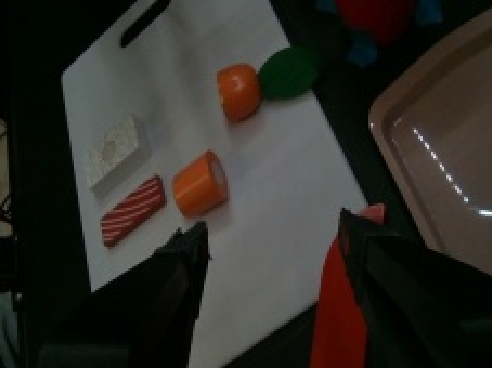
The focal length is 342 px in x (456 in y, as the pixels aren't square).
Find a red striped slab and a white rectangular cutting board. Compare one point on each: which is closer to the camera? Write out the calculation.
Red striped slab: at (130, 210), depth ≈ 35.6 cm
White rectangular cutting board: at (185, 46), depth ≈ 40.7 cm
Compare the depths: 35.6 < 40.7
Answer: red striped slab
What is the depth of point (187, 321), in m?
0.118
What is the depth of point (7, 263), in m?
0.408
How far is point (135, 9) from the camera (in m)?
0.465
